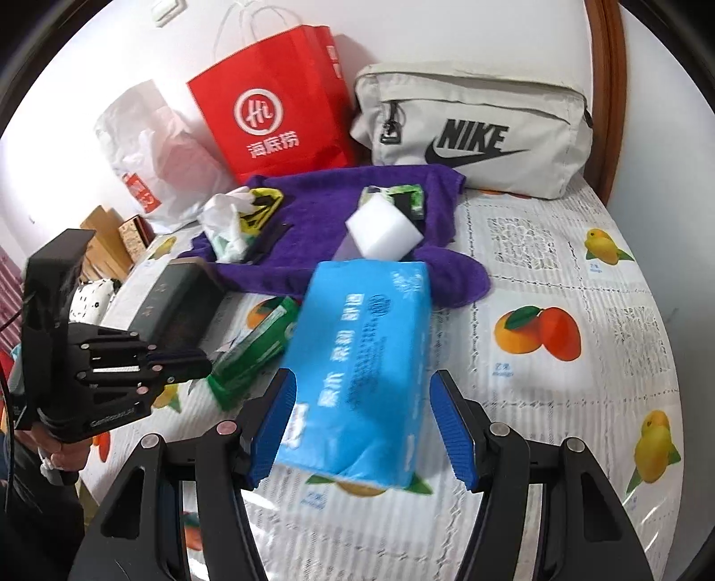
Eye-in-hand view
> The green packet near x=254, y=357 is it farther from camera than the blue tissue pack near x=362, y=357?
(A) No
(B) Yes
B
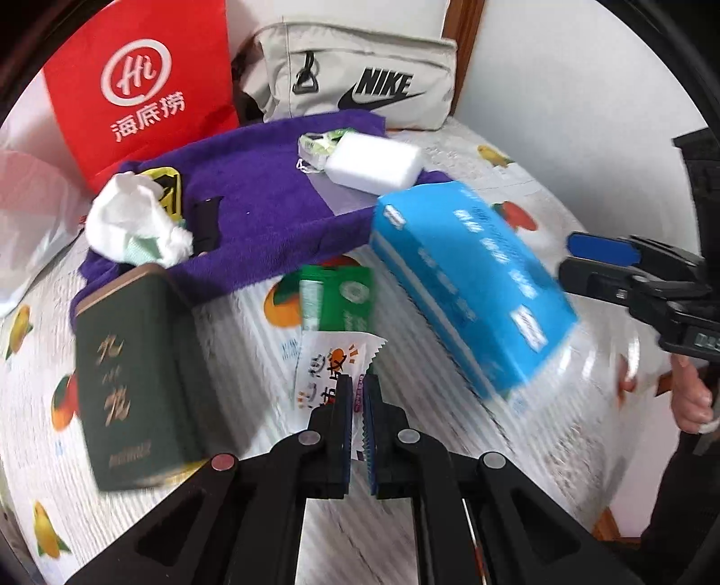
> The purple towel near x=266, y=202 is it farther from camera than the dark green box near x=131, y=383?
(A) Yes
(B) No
A
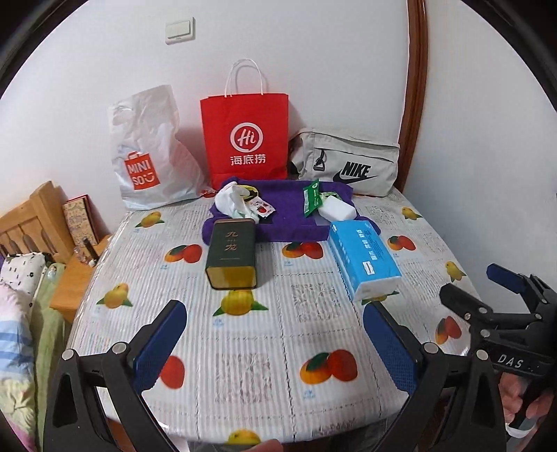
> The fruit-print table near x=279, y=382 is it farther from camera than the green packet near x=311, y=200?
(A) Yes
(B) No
B
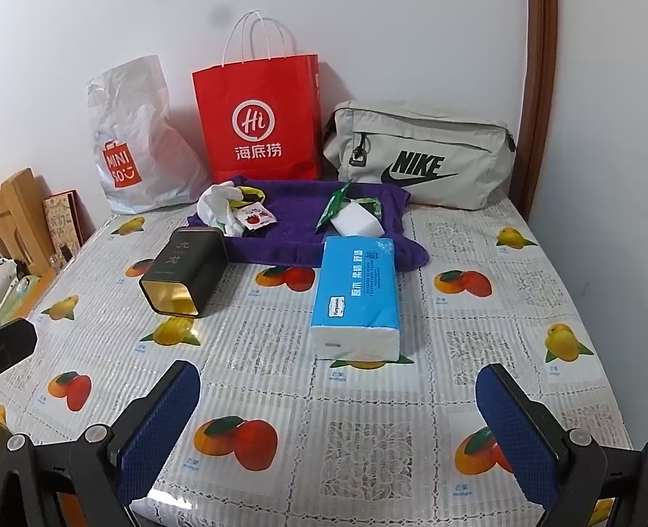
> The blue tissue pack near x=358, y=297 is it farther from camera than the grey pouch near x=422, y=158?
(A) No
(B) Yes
A
